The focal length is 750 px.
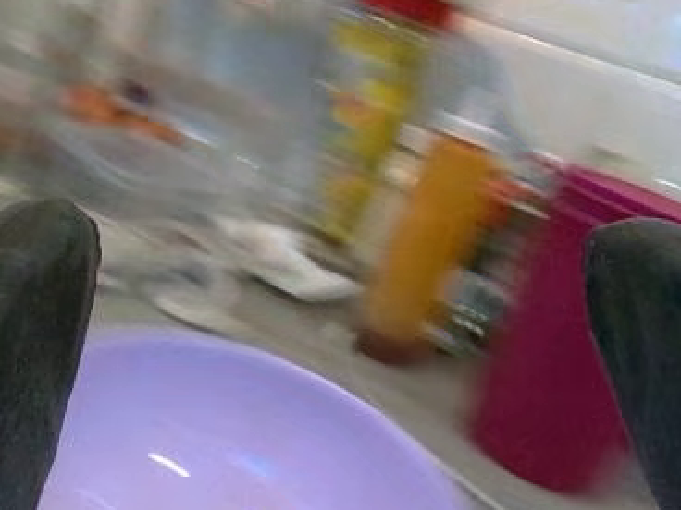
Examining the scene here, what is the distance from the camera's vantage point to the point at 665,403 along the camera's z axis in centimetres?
8.6

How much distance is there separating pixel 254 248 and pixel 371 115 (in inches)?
5.69

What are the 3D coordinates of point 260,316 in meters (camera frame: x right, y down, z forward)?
(-0.052, 0.039, 0.482)

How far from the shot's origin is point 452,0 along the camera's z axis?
48.2 centimetres

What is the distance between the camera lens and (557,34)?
2.212 feet

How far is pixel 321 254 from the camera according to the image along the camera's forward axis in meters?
0.538

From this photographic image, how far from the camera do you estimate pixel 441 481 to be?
0.249 m

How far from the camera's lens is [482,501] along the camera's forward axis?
1.213ft

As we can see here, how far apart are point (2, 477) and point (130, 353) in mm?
207

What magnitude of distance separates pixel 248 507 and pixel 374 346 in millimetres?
244

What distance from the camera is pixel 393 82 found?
527 mm

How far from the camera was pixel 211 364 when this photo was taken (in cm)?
27.5

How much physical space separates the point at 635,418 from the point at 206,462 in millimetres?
190

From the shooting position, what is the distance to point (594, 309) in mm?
102

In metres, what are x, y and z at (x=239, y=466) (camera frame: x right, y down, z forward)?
(-0.034, 0.071, 0.255)

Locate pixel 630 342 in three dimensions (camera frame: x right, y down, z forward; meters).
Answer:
(0.034, 0.010, 0.093)

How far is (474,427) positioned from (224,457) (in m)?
0.196
